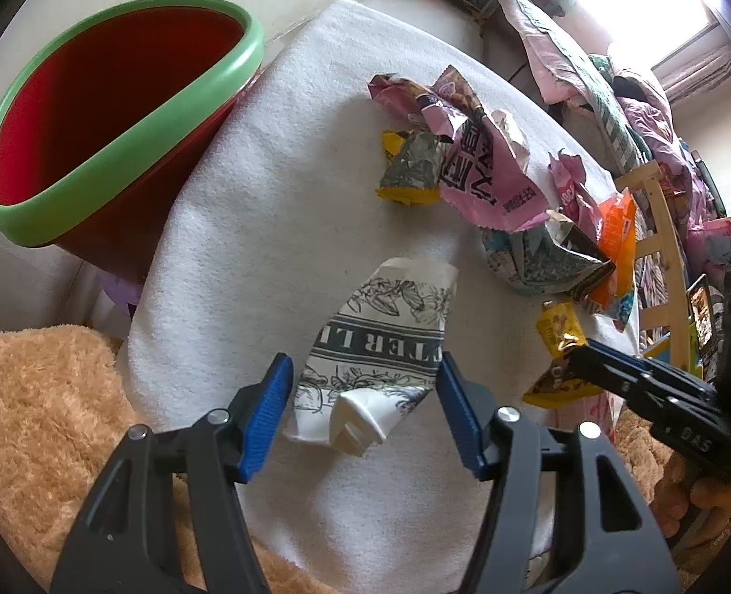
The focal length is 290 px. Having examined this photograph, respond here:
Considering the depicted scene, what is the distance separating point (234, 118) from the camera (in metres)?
0.135

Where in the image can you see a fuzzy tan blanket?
(42, 405)

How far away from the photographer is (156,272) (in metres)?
0.107

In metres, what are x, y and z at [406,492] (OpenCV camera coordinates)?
(0.022, 0.107, 0.134)

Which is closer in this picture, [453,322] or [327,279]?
[327,279]

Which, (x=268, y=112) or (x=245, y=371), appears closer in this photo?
(x=245, y=371)

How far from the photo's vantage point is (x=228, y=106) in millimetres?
117

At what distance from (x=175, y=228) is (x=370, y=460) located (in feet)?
0.480

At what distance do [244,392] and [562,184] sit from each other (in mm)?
320

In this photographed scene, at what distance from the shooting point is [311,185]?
0.147 m

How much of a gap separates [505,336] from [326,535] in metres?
0.162

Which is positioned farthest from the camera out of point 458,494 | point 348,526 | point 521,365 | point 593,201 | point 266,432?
point 593,201

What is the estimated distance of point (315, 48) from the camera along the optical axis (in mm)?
170

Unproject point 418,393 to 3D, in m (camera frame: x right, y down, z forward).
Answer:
(0.019, 0.035, 0.101)

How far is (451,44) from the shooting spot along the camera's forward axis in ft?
3.495

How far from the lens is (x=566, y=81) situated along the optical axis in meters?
0.407

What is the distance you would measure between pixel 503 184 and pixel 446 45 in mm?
271

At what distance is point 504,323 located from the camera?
180mm

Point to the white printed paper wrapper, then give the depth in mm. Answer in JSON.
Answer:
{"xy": [381, 347], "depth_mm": 109}
